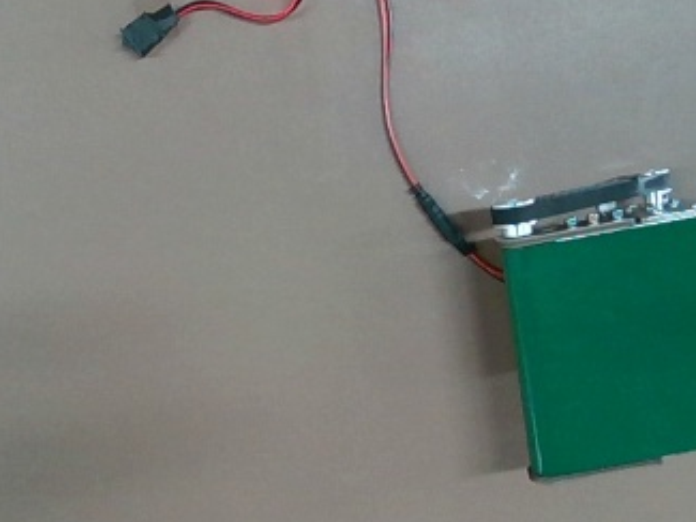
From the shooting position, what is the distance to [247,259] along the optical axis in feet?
1.849

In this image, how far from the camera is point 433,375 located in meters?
0.589

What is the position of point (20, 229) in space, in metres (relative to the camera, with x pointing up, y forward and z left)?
(0.021, 0.544, 0.222)

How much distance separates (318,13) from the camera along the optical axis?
1.787 ft

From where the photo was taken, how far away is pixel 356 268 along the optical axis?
0.572 metres

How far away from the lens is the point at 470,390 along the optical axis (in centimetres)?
59.4

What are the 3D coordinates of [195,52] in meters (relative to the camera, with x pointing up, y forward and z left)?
(0.138, 0.540, 0.101)

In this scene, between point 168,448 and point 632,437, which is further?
point 168,448

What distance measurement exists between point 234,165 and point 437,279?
6.28 inches

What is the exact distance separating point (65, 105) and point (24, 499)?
0.914 ft

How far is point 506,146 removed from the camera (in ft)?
1.873

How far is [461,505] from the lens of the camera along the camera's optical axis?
60.6 centimetres

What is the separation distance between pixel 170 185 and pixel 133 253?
5.3 cm

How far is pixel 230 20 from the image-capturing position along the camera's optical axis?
539 millimetres

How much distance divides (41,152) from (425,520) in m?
0.373

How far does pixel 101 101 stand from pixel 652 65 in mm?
368

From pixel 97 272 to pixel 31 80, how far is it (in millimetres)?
135

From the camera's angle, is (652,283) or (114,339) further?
(114,339)

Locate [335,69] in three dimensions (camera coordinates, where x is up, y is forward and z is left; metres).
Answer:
(0.127, 0.551, 0.009)

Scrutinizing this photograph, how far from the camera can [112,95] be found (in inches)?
21.17

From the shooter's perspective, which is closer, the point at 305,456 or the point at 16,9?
the point at 16,9
